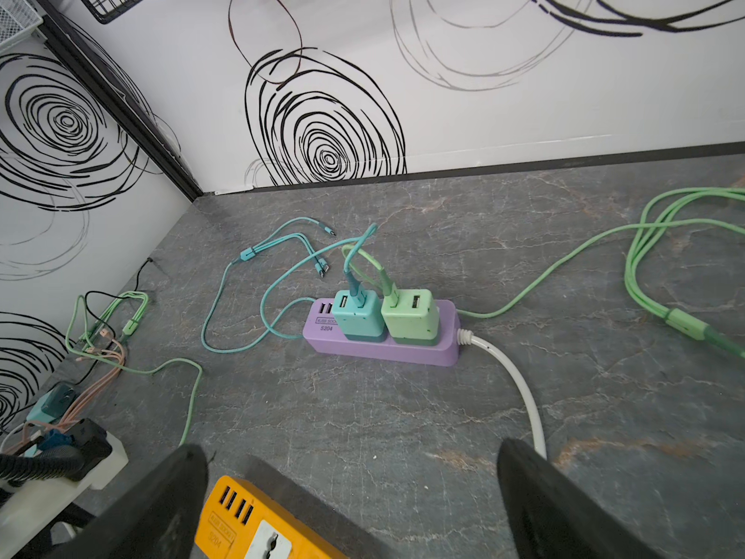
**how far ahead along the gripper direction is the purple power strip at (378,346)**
17.5 cm

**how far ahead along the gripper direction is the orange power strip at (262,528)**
7.5 cm

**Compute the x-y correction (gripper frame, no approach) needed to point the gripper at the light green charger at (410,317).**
5.0 cm right; 5.1 cm down

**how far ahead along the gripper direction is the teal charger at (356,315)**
16.3 cm

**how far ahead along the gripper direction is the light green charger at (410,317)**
14.6 cm

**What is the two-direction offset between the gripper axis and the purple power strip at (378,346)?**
2.9 cm right; 10.1 cm down

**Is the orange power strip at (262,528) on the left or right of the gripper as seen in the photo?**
Left

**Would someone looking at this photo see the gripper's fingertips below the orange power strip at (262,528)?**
No

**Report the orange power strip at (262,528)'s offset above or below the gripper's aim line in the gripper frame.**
18.6 cm down

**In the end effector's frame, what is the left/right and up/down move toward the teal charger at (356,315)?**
0.8 cm right; 6.0 cm down

